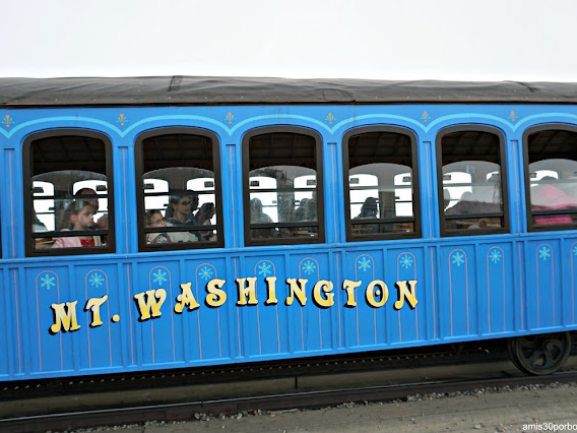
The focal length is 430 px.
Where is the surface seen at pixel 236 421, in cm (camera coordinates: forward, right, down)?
(405, -49, 191)

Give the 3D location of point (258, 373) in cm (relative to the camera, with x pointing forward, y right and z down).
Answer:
(482, -33, 174)

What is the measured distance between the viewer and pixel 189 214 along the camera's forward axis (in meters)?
4.05

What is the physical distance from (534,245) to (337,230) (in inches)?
83.8

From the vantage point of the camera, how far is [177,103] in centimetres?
400

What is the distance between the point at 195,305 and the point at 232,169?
130 centimetres

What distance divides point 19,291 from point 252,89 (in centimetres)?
275

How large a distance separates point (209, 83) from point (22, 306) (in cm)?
263

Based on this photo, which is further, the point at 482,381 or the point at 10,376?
the point at 482,381

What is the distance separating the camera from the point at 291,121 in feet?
13.6

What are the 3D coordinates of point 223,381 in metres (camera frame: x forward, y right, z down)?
(4.63, -0.69, 1.76)

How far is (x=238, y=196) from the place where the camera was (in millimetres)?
4077

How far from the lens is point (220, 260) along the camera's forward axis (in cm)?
404

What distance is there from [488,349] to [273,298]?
2.84 m

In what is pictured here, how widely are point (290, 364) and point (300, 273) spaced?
4.73ft

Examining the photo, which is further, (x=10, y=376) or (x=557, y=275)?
(x=557, y=275)

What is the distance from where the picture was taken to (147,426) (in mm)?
4009

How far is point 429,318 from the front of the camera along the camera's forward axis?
4334 millimetres

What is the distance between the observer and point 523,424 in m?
3.86

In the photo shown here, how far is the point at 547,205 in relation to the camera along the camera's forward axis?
4598 mm
